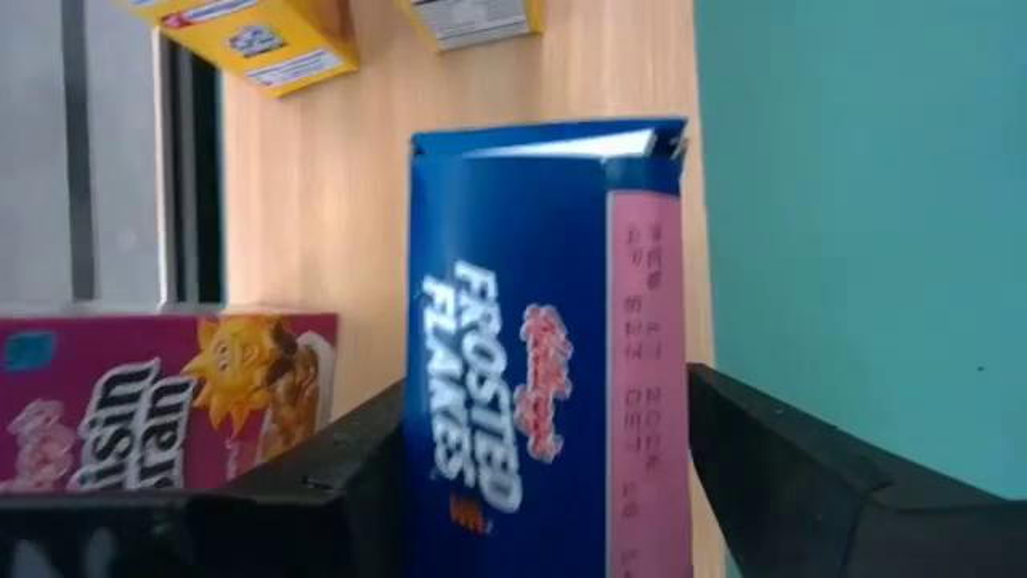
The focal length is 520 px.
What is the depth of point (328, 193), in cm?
21.1
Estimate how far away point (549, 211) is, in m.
0.066
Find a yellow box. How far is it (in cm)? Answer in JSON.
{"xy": [280, 42], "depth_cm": 17.9}
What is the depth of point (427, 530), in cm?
7.1
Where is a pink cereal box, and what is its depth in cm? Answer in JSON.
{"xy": [154, 400], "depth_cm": 12.8}
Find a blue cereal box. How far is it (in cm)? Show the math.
Pixel: (548, 410)
Endpoints: (410, 351), (683, 348)
Size in pixels = √((683 - 410)² + (351 - 348)²) = 273 px
Actual size ≈ 3.6 cm
Distance from the camera = focal length · actual size / size in pixels = 520 · 3.6 / 273 = 6.9 cm
